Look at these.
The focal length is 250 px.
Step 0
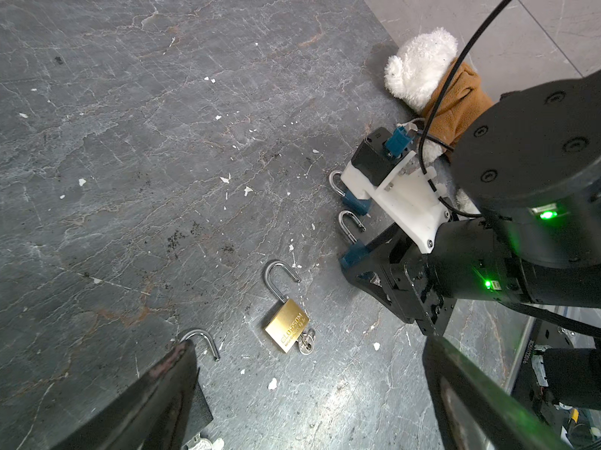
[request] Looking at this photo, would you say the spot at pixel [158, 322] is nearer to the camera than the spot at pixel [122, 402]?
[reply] nope
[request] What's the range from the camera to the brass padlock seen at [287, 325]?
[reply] 22.6 cm
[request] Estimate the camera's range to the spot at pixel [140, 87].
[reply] 26.2 cm
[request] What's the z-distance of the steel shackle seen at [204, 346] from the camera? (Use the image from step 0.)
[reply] 20.6 cm
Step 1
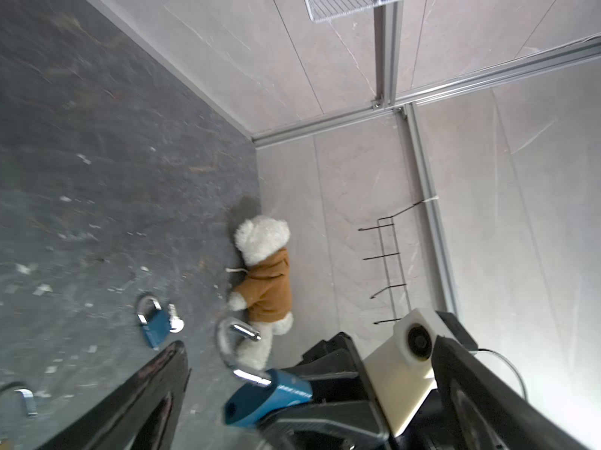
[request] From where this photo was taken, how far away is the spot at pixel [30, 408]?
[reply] 24.8 cm
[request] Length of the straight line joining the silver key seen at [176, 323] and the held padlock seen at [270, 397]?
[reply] 32.7 cm
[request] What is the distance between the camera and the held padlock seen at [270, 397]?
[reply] 13.4 cm
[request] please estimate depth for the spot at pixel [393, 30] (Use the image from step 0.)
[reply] 59.2 cm
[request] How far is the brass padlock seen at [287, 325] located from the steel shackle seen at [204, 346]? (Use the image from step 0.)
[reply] 6.7 cm
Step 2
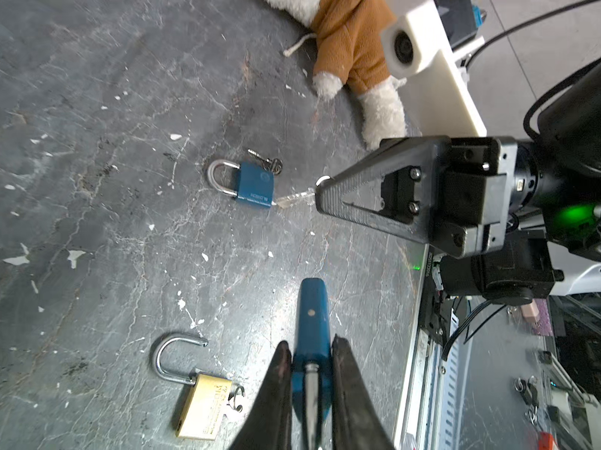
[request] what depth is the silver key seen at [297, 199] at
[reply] 28.7 cm
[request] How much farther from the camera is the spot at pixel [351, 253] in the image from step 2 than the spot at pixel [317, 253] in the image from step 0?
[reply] 4.4 cm
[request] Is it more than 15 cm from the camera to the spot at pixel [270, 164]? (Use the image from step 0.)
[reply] yep
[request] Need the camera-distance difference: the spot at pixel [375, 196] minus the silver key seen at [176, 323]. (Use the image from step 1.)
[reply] 30.9 cm
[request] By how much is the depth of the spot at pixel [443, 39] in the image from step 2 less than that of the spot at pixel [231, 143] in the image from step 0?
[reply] 14.5 cm
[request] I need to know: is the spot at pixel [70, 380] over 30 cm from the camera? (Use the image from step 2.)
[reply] nope
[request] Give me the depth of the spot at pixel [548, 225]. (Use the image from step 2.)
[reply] 20.0 cm
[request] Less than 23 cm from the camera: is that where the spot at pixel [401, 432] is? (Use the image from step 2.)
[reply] nope
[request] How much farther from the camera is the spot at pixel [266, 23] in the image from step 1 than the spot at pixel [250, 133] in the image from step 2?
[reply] 17.1 cm
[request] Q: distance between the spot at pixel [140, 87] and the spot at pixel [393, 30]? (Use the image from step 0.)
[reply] 60.5 cm
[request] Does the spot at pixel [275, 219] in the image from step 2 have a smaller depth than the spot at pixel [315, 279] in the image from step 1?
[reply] yep
